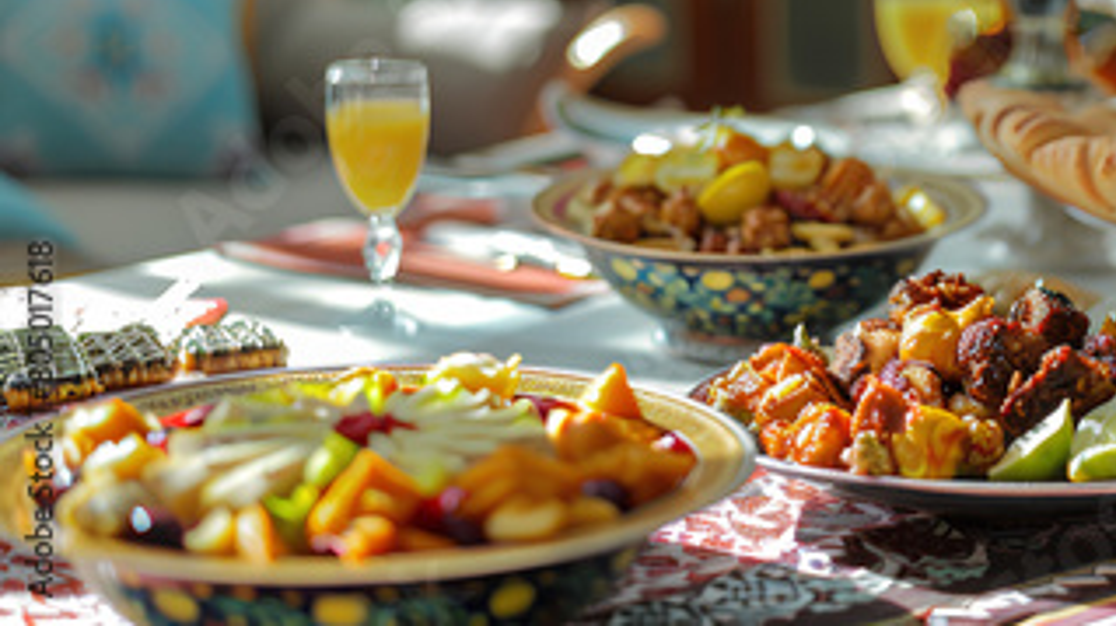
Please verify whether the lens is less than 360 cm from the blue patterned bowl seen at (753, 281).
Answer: yep
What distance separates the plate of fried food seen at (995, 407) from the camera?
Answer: 152 cm
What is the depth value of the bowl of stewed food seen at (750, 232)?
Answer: 181 cm
